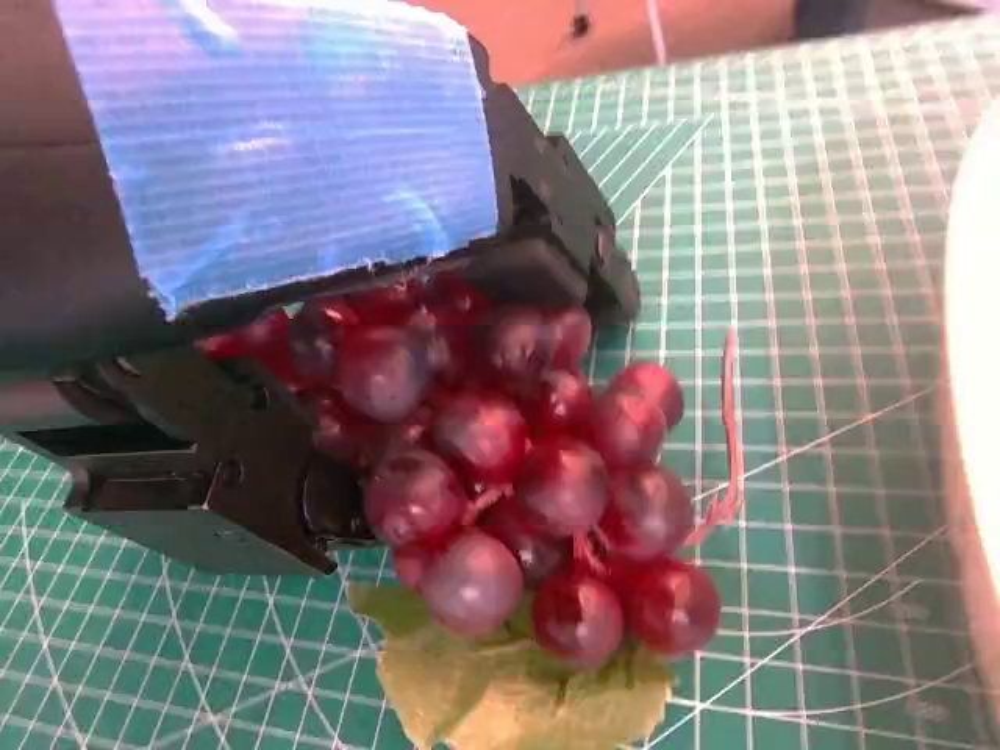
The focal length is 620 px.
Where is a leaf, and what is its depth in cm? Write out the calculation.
Pixel: (516, 703)
Endpoints: (377, 662), (667, 704)
Size in pixels = √((667 - 377)² + (704 - 662)²) = 293 px
Real size ≈ 6.0 cm
Depth = focal length · real size / size in pixels = 620 · 6.0 / 293 = 12.7 cm
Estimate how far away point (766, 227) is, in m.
0.19
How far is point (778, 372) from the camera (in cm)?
15.9
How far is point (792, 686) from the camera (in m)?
0.12
